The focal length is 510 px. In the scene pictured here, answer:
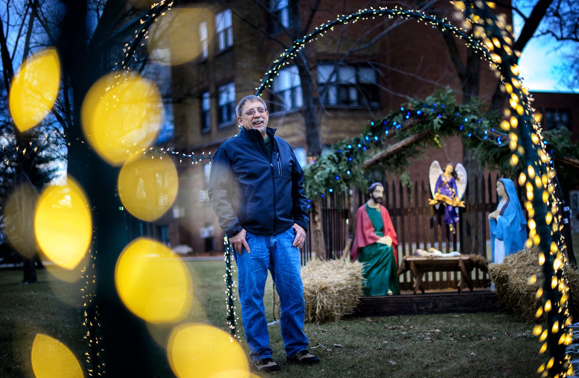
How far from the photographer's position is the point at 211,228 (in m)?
25.6

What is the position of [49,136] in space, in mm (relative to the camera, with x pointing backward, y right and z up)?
(-4691, -2198, 477)

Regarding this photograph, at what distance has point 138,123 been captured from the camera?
48.8 ft

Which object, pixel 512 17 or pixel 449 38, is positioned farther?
pixel 512 17

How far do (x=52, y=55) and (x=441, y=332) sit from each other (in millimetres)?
5457

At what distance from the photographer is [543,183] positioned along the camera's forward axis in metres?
3.42

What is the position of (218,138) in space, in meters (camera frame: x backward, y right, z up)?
(-24.39, -3.38, 2.42)

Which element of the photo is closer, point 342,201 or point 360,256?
point 360,256

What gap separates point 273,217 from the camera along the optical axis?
4.36 meters

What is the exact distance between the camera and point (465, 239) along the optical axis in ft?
30.0

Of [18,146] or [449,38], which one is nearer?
[18,146]

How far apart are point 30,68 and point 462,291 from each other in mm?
8166

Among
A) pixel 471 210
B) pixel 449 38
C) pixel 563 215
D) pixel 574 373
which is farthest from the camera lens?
pixel 449 38

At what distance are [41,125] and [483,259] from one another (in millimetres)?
7771

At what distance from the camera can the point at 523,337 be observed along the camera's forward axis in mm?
5341

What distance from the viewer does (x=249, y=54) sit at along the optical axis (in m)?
21.7

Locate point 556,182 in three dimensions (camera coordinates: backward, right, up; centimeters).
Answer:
(-596, 311, 8)

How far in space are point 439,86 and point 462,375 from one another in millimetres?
15334

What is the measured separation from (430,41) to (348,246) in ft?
49.0

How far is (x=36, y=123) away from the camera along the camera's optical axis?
936 centimetres

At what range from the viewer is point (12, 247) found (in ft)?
72.2

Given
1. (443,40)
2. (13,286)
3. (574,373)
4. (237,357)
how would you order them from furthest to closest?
(443,40), (13,286), (237,357), (574,373)

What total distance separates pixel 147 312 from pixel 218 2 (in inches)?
347
